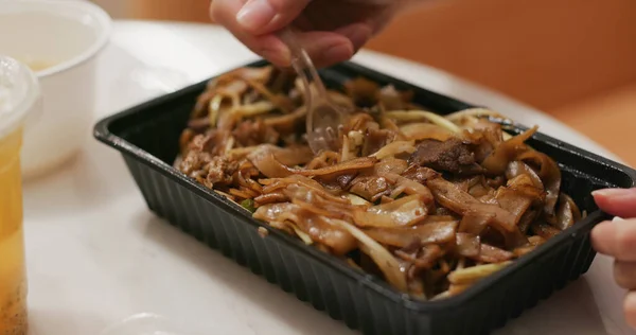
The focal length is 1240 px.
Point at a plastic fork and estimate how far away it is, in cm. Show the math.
Position in the image: (316, 100)
Opposite edges: (289, 28), (335, 151)
Size in pixels = √((335 - 289)² + (151 - 28)²) = 131 px
Real size ≈ 8.5 cm
Depth = focal length × real size / size in pixels = 1240 × 8.5 / 131 = 80.5 cm
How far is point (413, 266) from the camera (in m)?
0.648
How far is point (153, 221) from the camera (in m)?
0.784
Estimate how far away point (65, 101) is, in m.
0.807
